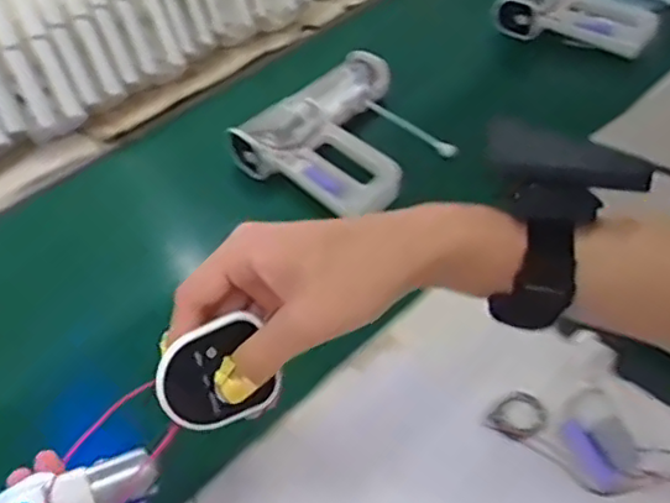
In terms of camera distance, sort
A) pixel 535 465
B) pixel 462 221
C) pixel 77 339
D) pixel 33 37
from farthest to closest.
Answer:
1. pixel 33 37
2. pixel 77 339
3. pixel 535 465
4. pixel 462 221

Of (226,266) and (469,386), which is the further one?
(469,386)

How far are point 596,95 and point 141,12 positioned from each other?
609 millimetres

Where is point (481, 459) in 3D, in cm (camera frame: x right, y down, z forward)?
(10.1, 14.4, 52.0)

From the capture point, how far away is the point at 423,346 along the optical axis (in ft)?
1.869

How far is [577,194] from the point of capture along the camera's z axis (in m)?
0.320

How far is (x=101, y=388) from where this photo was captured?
74.0cm

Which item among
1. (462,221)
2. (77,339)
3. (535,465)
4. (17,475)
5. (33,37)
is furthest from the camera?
(33,37)

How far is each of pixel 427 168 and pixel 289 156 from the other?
0.157 meters

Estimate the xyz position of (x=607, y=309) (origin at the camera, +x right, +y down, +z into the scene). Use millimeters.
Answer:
(127, 26, 348)

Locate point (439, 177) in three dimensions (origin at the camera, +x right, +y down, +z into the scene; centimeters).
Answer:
(11.5, -8.3, 80.1)

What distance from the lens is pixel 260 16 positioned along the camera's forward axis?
3.164ft

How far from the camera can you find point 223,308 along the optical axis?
0.347 m

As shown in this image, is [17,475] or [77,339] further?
[77,339]

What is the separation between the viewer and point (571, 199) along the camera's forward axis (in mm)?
322

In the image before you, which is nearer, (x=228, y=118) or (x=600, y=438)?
(x=600, y=438)

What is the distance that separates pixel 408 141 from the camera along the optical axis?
0.808 m

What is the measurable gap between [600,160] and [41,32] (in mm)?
720

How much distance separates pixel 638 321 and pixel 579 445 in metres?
0.202

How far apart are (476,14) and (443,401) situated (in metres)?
0.616

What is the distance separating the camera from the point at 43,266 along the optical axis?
2.390 ft

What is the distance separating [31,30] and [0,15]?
0.038 metres

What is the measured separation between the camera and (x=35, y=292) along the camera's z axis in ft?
2.383
